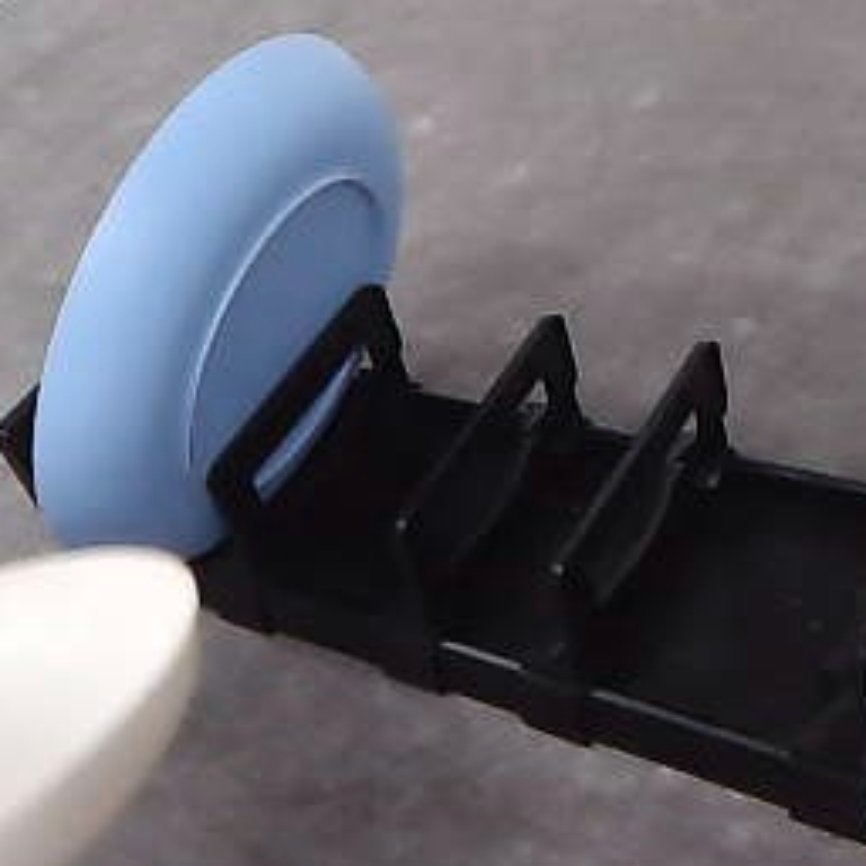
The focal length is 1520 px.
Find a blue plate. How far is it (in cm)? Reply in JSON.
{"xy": [252, 218], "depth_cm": 46.6}
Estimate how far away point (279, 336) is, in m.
0.517
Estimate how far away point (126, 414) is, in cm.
46.2
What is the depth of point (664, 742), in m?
0.458
